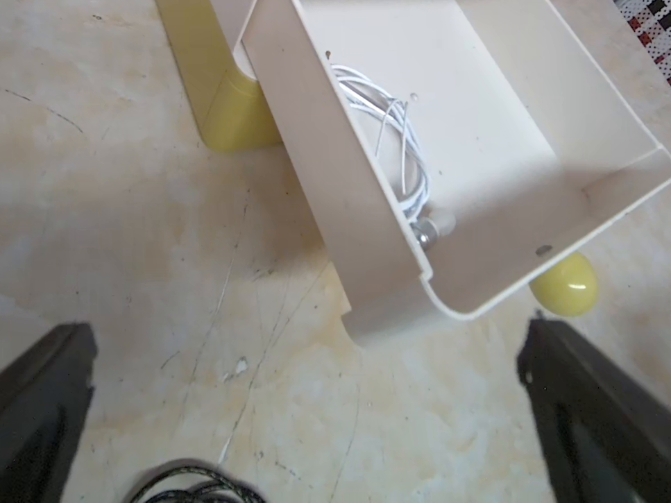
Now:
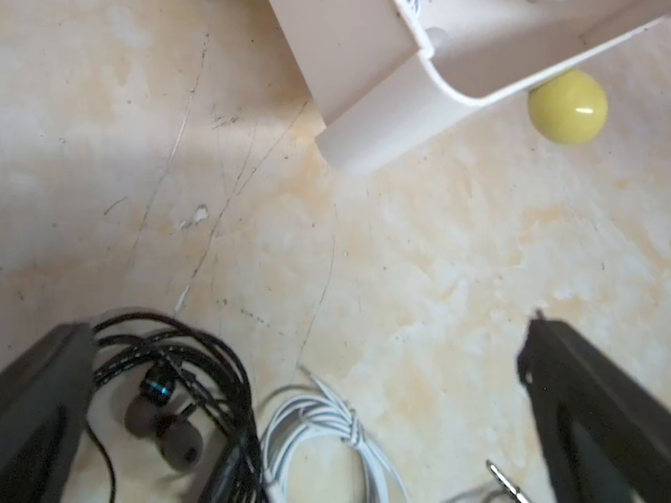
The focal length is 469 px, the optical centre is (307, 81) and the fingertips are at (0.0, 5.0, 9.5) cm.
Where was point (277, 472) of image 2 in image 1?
out of view
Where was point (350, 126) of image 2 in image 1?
[370, 320]
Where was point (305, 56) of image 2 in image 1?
[333, 246]
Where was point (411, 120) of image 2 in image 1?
[418, 324]
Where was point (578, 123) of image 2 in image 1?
[573, 299]
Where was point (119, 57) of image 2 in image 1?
[175, 217]
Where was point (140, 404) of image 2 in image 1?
out of view
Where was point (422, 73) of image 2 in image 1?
[424, 294]
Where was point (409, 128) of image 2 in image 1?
[417, 328]
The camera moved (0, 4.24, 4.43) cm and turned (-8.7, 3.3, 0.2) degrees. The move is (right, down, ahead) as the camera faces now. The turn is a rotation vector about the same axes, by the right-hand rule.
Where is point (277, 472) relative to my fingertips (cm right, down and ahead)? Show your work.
Same point in image 1: out of view, so can't triangulate
Estimated depth ≈ 17.0 cm
Right of the camera ≈ -1.1 cm
Down from the camera ≈ 13.3 cm
Offset = (right, down, depth) − fingertips = (-1.1, 13.3, 17.0) − (0.0, 5.0, 9.5) = (-1.1, 8.3, 7.5) cm
Between the fingers? no
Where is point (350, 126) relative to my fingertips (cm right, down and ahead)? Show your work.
Same point in image 1: (370, 320)
Lens distortion: small, but non-square pixels can throw off triangulation
Estimated depth ≈ 14.5 cm
Right of the camera = (x − centre x) × depth / focal length = (350 − 307) × 14.5 / 469 = 1.3 cm
Down from the camera = (y − centre y) × depth / focal length = (126 − 81) × 14.5 / 469 = 1.4 cm
Offset = (right, down, depth) − fingertips = (1.3, 1.4, 14.5) − (0.0, 5.0, 9.5) = (1.3, -3.6, 5.0) cm
Between the fingers? no
